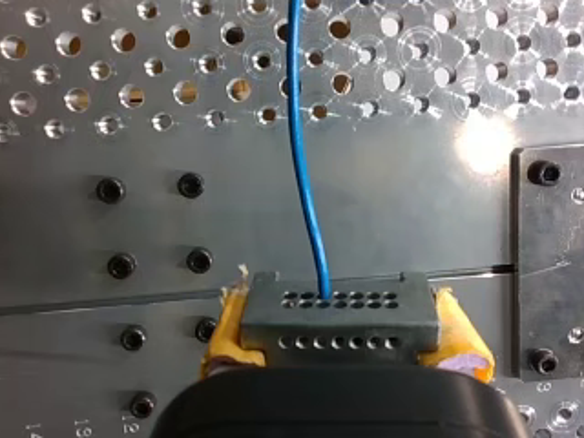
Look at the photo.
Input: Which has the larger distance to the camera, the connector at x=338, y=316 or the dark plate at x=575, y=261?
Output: dark plate
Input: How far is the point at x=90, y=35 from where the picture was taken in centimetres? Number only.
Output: 21.0
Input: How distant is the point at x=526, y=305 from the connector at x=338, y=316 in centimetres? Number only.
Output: 14.6
